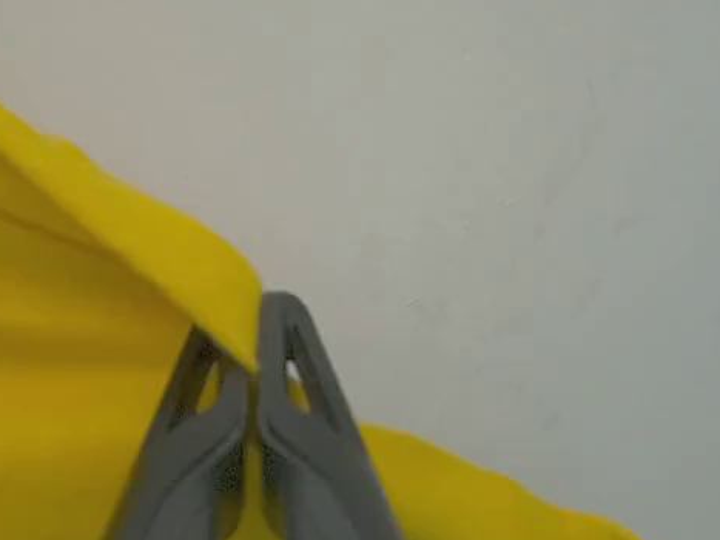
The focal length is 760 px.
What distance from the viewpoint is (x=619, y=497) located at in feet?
1.178

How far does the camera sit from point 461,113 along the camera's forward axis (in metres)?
0.294

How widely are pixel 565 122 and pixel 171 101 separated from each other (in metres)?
0.150

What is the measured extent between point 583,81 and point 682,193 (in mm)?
62

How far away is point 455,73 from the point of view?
0.288 m

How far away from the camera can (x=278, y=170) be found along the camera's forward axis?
0.981ft

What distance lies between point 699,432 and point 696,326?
0.051 metres

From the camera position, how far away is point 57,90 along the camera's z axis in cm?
28.2

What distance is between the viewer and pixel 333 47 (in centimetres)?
28.3

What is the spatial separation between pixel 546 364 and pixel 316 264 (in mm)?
106

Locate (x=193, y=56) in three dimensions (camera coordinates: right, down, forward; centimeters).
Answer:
(-6.3, -8.1, 28.1)

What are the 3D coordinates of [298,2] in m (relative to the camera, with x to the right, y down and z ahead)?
(-0.023, -0.099, 0.275)

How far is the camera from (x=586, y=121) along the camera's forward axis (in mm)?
295

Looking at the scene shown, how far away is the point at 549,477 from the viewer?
0.353 meters

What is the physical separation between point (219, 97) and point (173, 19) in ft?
0.112

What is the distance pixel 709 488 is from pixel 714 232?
120 mm

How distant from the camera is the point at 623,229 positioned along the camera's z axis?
0.314 m

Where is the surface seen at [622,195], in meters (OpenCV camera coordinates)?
(0.100, -0.030, 0.309)
